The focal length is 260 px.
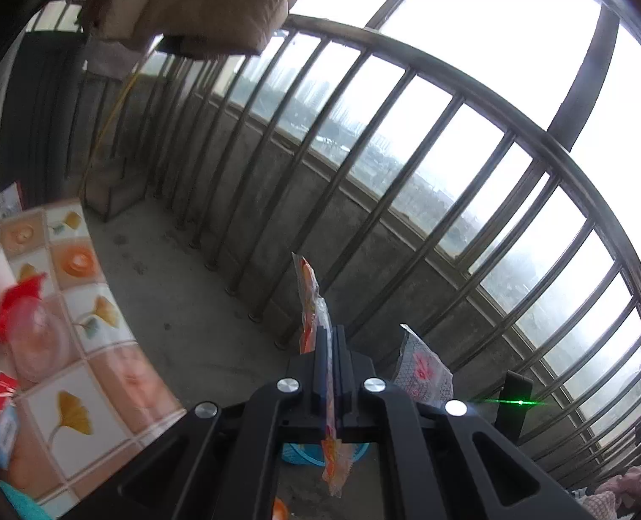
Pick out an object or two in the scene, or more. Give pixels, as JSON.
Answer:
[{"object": "thin orange wrapper", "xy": [312, 310]}]

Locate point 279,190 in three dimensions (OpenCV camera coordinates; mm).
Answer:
(-124, -210, 764)

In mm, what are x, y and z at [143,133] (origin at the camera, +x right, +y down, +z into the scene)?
(-1012, -738, 1105)

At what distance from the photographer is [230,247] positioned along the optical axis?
1004mm

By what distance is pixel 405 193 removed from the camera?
2.200 ft

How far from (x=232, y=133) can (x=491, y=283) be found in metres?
0.98

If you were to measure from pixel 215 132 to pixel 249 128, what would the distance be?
0.617ft

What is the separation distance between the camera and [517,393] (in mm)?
154

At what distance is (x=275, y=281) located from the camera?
0.85 metres

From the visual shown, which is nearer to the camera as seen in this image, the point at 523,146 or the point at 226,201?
the point at 523,146

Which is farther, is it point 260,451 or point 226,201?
point 226,201

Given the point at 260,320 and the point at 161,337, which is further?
the point at 260,320

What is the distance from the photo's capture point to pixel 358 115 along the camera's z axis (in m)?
0.62

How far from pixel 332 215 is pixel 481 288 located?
0.51 meters

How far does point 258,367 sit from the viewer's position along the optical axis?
76.2cm

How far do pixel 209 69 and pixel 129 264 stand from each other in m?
0.90

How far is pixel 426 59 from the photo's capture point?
0.45 meters

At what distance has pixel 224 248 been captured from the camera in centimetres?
101.1
